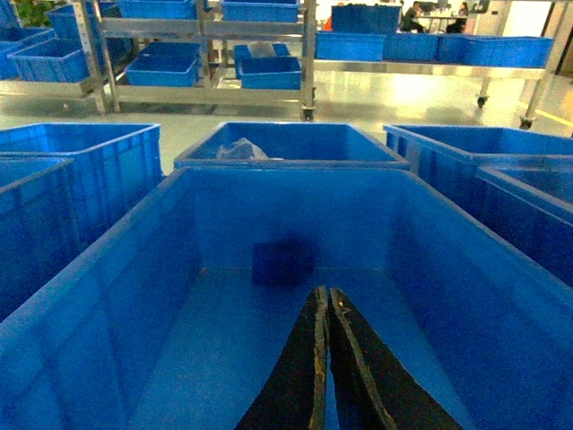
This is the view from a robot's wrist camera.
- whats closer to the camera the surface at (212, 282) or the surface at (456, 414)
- The surface at (456, 414) is in front.
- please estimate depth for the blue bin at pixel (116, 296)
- Estimated at 28.2 cm.
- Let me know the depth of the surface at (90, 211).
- Roughly 62.6 cm.
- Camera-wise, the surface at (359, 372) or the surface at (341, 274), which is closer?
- The surface at (359, 372) is closest.
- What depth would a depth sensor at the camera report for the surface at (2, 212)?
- Roughly 40.1 cm from the viewpoint.
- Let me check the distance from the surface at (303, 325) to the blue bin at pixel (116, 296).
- Roughly 24.5 cm.
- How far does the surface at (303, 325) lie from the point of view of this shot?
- Around 8.2 cm.
